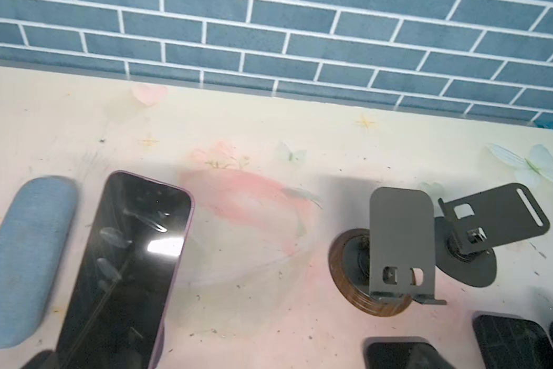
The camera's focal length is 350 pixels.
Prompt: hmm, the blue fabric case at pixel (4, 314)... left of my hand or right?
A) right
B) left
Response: B)

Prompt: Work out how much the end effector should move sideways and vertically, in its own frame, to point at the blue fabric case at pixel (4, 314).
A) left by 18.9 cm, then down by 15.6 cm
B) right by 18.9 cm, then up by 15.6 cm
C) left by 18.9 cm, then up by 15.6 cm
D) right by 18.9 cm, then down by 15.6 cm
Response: A)

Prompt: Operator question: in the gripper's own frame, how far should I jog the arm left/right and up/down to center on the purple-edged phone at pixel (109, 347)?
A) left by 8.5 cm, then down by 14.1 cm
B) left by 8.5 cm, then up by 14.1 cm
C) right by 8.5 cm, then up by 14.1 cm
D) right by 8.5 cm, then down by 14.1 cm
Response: A)

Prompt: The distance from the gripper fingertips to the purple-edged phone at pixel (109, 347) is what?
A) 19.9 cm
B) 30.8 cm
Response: A)

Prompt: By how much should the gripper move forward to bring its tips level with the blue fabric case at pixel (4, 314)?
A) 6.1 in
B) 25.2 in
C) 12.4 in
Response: A)

